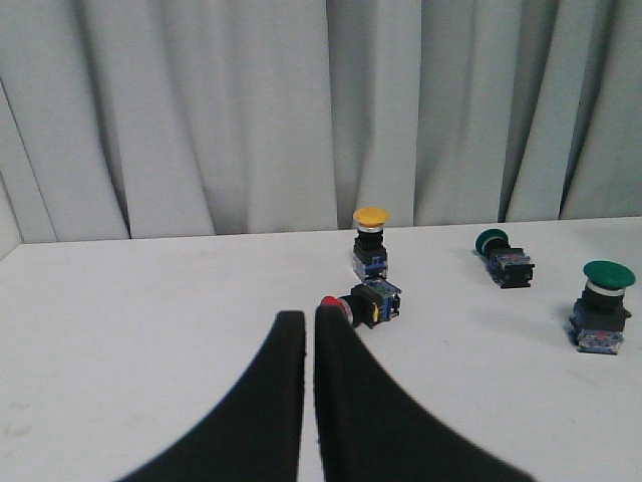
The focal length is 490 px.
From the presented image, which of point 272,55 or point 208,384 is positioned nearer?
point 208,384

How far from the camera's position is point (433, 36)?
1.919 ft

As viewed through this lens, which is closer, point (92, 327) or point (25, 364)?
point (25, 364)

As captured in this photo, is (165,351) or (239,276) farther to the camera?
(239,276)

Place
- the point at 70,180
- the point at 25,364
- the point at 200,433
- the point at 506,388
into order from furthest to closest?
the point at 70,180 > the point at 25,364 > the point at 506,388 > the point at 200,433

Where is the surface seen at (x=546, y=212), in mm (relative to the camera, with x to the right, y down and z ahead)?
(313, -9, 690)

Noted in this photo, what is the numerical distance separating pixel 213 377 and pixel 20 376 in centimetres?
17.4

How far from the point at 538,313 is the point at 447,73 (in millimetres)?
295

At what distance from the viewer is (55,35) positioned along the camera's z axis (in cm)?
55.2

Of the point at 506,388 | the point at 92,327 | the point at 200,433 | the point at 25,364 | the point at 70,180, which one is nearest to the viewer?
the point at 200,433

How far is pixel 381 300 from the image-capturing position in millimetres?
466

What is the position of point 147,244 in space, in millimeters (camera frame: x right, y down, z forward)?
(-233, 35, 664)

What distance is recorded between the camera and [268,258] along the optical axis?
0.617m

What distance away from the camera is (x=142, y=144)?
0.609 meters

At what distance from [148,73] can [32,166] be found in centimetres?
19.9

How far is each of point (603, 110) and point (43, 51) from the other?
66.8cm

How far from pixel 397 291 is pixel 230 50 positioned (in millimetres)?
340

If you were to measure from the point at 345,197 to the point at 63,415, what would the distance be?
0.410m

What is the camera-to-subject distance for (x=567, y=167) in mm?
664

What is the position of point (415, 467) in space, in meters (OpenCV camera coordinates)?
(0.011, 0.030, 0.060)

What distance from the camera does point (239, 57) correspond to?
0.582 metres

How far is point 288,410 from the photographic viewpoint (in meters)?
0.076

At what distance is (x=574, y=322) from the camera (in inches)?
17.67
